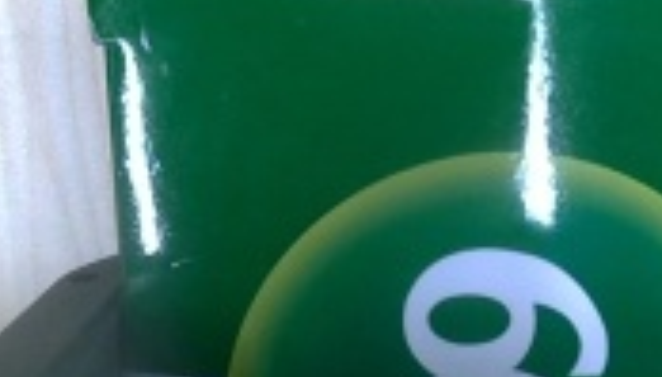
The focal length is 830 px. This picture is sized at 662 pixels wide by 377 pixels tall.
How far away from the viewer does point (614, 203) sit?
0.075 m

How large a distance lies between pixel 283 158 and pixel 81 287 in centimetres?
2.8

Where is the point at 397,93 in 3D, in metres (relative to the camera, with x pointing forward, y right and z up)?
(0.077, 0.006, 0.009)

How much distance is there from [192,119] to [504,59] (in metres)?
0.030

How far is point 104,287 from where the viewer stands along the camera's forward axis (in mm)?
90

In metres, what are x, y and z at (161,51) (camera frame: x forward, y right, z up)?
(0.080, -0.015, 0.013)

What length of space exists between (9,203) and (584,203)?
154 mm

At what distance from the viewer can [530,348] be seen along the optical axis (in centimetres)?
7.7

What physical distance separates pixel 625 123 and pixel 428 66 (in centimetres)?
1.9

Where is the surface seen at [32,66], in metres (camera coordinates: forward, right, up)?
(0.192, -0.065, 0.027)

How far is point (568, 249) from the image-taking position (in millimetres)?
76

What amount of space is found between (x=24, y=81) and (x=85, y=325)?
0.125m

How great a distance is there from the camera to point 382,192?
78 mm

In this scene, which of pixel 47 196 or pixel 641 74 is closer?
pixel 641 74

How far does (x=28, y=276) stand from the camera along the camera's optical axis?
197 mm

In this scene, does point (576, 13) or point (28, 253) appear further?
point (28, 253)

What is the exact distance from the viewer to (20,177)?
0.639 feet

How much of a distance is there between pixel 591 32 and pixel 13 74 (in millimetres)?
152

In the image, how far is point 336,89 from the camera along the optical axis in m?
0.078

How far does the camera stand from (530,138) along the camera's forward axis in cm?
7.5

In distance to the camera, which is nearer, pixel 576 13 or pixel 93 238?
pixel 576 13
